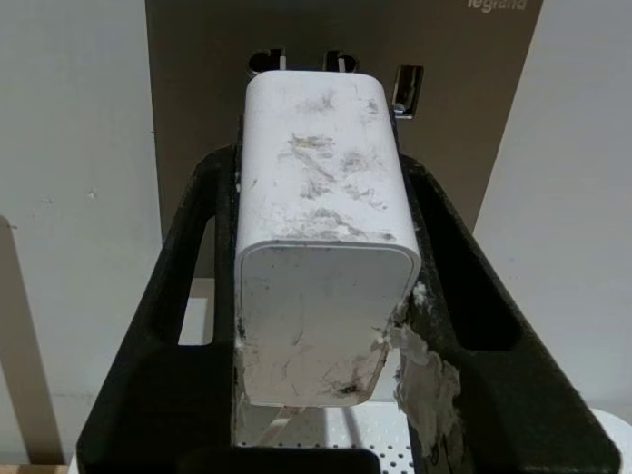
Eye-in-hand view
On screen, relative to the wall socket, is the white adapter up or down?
Down
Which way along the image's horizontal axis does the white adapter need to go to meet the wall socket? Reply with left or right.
Right
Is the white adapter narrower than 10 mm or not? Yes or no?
No
